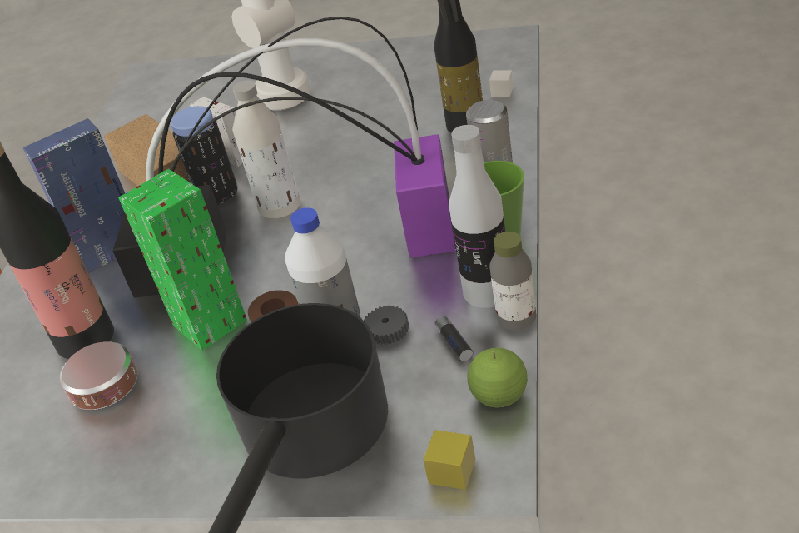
### Distance of the gear at 387,324 from the lens, in centimeters?
~117.7 centimetres

### How far is the can at 98,376 located from the block at 449,459, in centimeters?
~44.4 centimetres

### Roughly how far is the spot at 733,423 from the gear at 387,324 in the actual scene, in centimeters?
~93.5 centimetres

### Looking at this photo, is the block at 449,459 farther from the camera than the battery at 454,338? Reply YES or NO.
NO

### What's the camera depth reading for the can at 98,376, in centimeters?
~116.0 centimetres

### Ranking the spot at 791,476 and the spot at 488,277 by distance from the camera, which comes out farther?
The spot at 791,476

